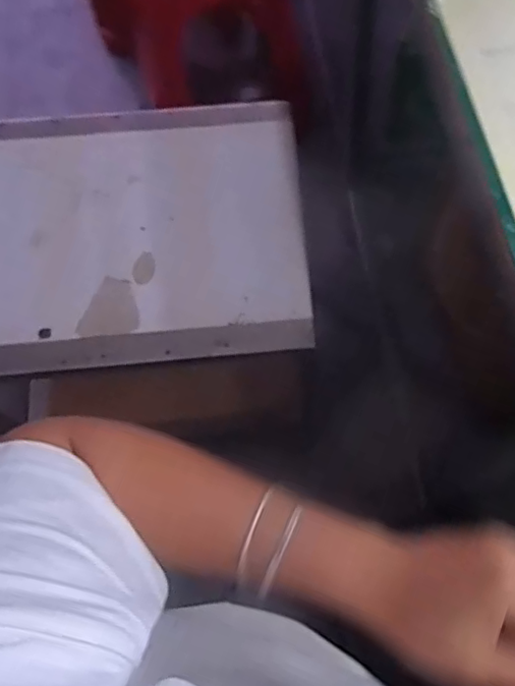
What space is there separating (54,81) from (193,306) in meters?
1.135

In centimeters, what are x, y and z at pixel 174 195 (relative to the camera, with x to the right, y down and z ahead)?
(-10.8, -19.9, 85.2)

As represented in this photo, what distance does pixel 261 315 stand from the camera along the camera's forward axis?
2.514ft

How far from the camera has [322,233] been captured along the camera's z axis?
1258mm

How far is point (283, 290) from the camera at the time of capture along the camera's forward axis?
0.774 metres

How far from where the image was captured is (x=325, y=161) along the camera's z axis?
124.2cm

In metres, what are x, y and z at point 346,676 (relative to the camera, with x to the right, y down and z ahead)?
(0.065, 0.242, 0.417)

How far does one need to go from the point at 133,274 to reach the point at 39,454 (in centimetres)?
52.5

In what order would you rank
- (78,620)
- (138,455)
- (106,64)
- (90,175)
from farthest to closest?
(106,64) > (90,175) > (138,455) > (78,620)

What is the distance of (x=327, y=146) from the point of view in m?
1.249

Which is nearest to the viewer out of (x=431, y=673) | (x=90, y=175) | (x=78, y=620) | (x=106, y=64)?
(x=78, y=620)

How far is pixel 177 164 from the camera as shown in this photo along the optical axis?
86.7 cm

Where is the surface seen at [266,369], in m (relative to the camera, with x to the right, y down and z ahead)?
(0.020, 0.051, 1.097)

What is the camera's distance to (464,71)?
1.654 feet

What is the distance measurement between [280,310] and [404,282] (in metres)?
0.316

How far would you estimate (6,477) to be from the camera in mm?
282

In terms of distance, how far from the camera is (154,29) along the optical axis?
1.246 metres

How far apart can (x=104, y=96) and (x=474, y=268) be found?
141.2 cm

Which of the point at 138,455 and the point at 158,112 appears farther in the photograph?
the point at 158,112

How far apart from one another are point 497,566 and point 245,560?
0.417 ft

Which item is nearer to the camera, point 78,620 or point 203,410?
point 78,620

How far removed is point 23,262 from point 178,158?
9.83 inches
